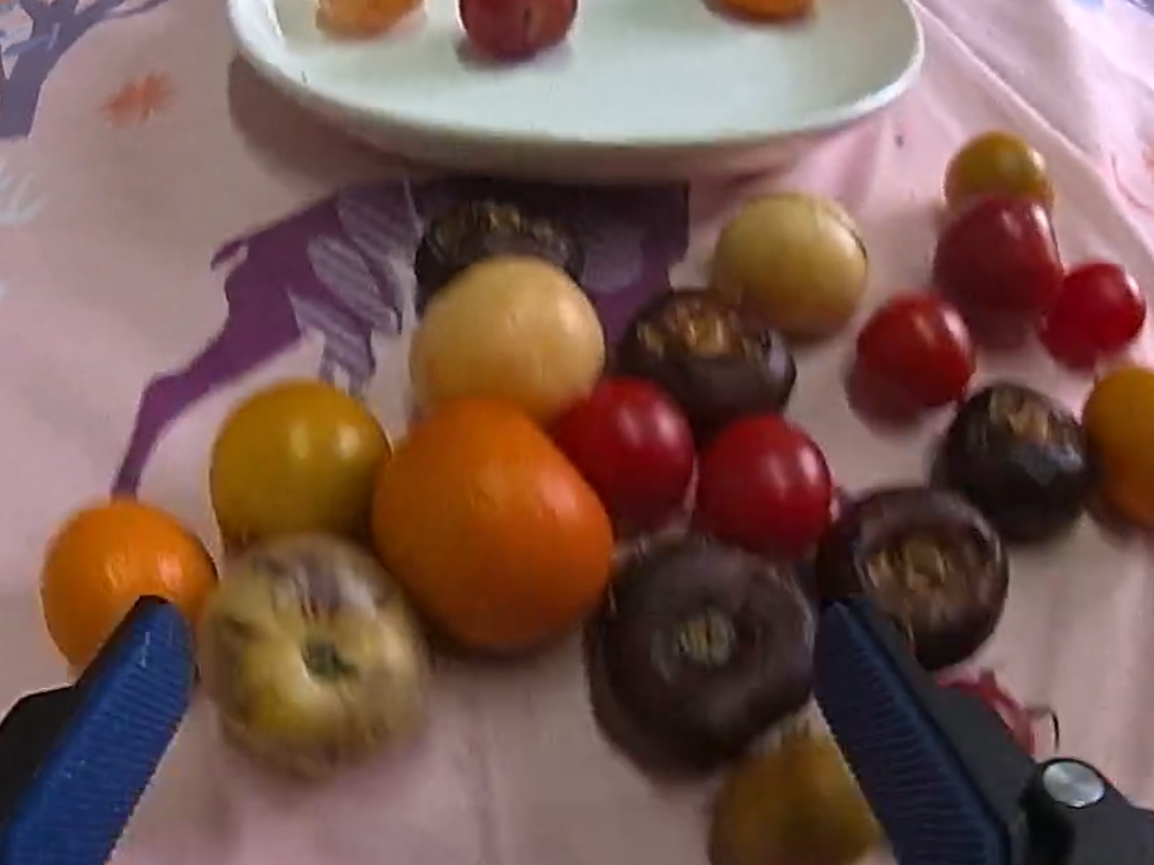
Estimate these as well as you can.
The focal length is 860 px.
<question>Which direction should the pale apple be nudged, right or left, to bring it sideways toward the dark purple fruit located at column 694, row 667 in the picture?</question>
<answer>right</answer>
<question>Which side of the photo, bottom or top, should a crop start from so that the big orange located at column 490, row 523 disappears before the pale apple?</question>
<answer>top</answer>
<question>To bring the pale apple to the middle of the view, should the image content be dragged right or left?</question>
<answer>right</answer>
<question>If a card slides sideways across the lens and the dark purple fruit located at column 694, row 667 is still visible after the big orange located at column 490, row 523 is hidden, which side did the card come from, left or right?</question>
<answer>left</answer>
